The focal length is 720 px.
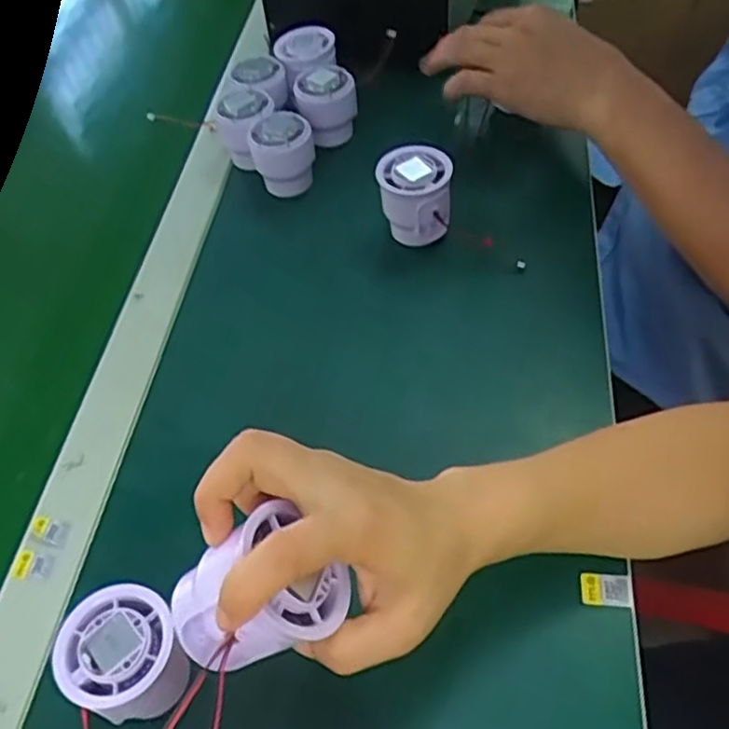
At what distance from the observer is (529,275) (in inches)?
20.24

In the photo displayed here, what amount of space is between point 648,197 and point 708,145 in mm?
50

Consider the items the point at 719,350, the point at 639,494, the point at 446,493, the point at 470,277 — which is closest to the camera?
the point at 446,493

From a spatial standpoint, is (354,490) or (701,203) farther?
(701,203)

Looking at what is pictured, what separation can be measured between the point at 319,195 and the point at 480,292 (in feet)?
0.56

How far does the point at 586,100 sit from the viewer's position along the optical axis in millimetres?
501

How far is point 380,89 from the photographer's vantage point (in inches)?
25.15

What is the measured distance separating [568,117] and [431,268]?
14.7 cm

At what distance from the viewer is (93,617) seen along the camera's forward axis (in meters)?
0.33

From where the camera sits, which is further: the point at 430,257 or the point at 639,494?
the point at 430,257

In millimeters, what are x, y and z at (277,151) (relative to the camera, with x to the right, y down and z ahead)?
(-66, -162, 545)

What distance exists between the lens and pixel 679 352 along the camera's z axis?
613 mm

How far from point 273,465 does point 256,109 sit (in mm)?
395

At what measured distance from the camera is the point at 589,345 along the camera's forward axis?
0.50m

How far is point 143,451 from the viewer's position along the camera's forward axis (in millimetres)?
438

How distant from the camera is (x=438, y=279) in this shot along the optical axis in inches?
20.70

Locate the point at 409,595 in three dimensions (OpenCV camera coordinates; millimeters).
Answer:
(17, 89, 275)

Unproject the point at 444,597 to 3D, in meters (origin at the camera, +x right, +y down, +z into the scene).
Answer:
(0.031, 0.092, 0.283)

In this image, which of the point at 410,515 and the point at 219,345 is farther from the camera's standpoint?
the point at 219,345

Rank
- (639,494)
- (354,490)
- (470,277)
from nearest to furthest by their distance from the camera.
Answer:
(354,490), (639,494), (470,277)

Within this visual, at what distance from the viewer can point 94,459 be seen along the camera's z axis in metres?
0.44

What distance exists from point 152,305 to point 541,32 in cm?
33.8

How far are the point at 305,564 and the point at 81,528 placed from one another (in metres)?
0.22
